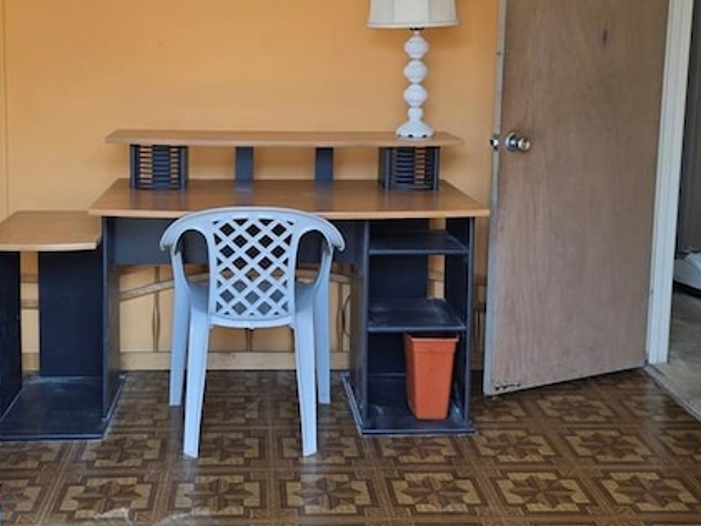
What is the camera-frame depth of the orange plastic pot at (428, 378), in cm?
300.4
